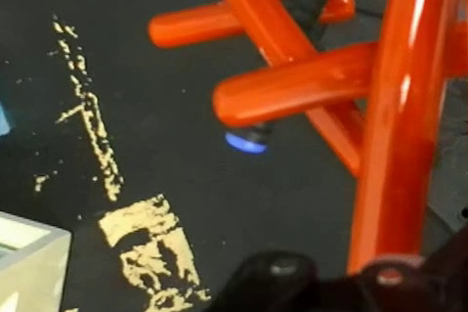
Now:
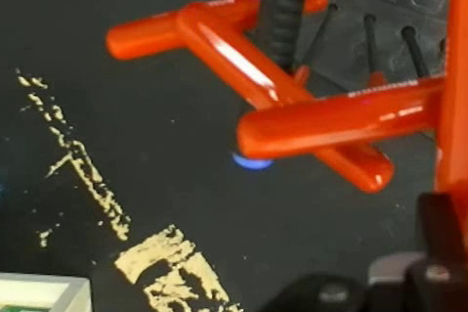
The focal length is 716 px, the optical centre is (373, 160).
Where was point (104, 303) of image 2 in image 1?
[79, 261]
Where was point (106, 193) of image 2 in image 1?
[106, 149]
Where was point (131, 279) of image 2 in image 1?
[111, 241]
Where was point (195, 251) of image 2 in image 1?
[177, 226]
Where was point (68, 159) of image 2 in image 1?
[80, 110]
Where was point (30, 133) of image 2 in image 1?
[52, 78]
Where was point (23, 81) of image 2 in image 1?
[58, 27]
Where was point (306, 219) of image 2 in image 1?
[291, 215]
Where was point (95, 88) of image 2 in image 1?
[120, 47]
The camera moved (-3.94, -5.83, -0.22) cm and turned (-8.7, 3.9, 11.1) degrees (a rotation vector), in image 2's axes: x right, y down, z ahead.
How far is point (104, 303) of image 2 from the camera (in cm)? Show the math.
In image 1: (79, 261)
Lens distortion: small
Without the rotation = (79, 261) rotated by (8.7, -3.9, -11.1) degrees = (41, 214)
Disparity in y = 214 - 303 = -89 px
Pixels from centre = 214 - 160 = 54 px
Depth = (focal length * move down - pixels from centre * move ahead) / disparity = (716 * (-5.83) - 54 * (-0.22)) / (-89) = (-4174.28 - (-11.88)) / (-89) = -4162.4 / (-89) = 46.8 cm
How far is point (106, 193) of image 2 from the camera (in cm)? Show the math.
In image 1: (106, 149)
Lens distortion: small
Without the rotation = (106, 149) rotated by (8.7, -3.9, -11.1) degrees = (39, 97)
Disparity in y = 97 - 193 = -96 px
Pixels from centre = 97 - 160 = -63 px
Depth = (focal length * move down - pixels from centre * move ahead) / disparity = (716 * (-5.83) - (-63) * (-0.22)) / (-96) = (-4174.28 - 13.86) / (-96) = -4188.14 / (-96) = 43.6 cm
